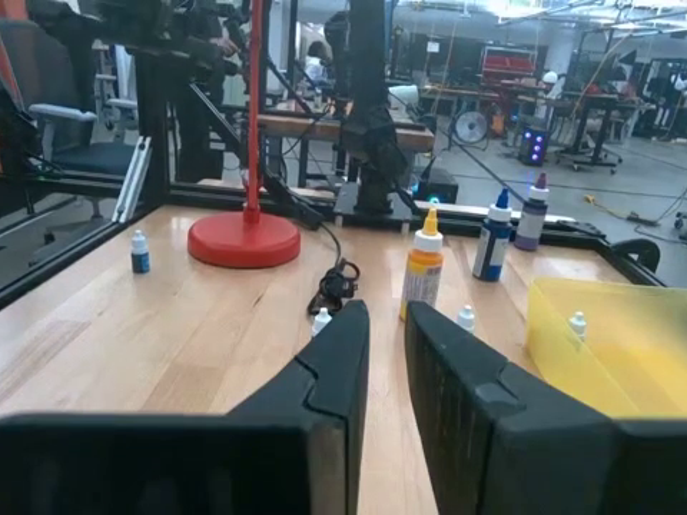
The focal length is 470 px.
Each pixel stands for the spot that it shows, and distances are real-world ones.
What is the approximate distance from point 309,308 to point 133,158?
1.358 feet

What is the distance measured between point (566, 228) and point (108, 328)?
71.6cm

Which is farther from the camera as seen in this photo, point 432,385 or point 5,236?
point 5,236

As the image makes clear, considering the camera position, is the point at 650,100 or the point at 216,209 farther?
the point at 650,100

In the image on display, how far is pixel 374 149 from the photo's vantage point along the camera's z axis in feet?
2.298

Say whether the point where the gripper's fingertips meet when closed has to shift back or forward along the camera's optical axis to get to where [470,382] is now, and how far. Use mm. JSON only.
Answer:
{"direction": "back", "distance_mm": 40}

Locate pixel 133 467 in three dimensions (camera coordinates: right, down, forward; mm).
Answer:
(-16, 16, 35)

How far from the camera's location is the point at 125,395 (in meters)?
0.352

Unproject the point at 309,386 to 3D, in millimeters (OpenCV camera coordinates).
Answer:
(-5, 19, 66)

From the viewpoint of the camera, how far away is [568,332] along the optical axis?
37.7 centimetres

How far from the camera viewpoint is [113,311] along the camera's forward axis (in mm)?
464

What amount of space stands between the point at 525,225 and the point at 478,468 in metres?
0.712

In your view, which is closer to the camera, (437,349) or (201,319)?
(437,349)

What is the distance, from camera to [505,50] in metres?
3.679

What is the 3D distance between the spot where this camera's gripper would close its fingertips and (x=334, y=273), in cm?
44.5

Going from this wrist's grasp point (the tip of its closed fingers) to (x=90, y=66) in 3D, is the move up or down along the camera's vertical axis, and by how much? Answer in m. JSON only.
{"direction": "up", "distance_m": 0.216}

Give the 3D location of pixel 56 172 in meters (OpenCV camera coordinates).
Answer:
(-0.474, -0.140, 0.760)

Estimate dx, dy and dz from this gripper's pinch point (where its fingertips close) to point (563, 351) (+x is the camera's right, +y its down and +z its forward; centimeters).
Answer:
(17.5, 6.0, 28.0)

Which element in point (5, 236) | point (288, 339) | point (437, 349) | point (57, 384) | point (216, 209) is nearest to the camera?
point (437, 349)

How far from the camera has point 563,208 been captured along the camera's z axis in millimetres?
3156

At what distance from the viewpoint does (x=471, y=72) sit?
371.8 centimetres

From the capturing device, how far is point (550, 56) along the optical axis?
370.8 cm

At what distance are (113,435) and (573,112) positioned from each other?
4426 millimetres

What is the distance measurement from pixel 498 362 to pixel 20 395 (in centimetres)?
38.4

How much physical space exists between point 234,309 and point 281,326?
0.195 feet

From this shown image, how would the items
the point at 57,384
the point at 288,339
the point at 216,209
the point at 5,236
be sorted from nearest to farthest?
the point at 57,384
the point at 288,339
the point at 5,236
the point at 216,209

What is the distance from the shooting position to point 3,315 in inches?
17.30
